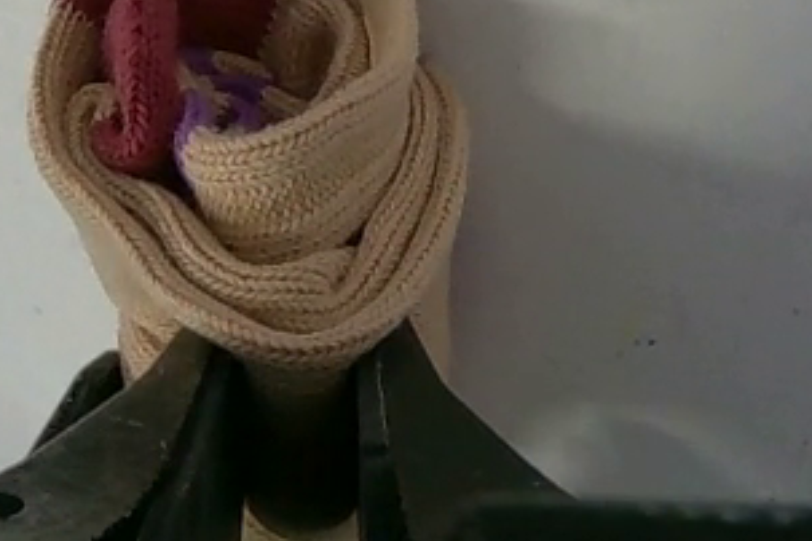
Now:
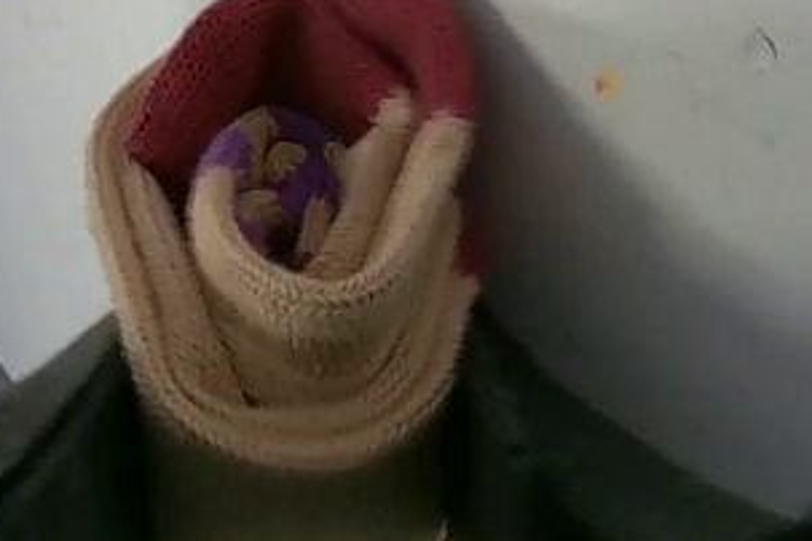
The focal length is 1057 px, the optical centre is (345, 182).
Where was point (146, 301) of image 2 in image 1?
moved
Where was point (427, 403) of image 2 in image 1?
moved
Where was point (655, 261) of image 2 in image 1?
[531, 113]
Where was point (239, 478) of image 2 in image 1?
moved
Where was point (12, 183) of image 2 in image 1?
out of view
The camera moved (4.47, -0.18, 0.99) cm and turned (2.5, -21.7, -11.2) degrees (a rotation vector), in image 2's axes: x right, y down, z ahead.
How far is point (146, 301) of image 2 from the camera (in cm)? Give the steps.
In image 1: it moved, so can't triangulate
Depth ~ 11.7 cm
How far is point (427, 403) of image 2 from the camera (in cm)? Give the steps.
In image 1: it moved, so can't triangulate
Depth ~ 11.2 cm
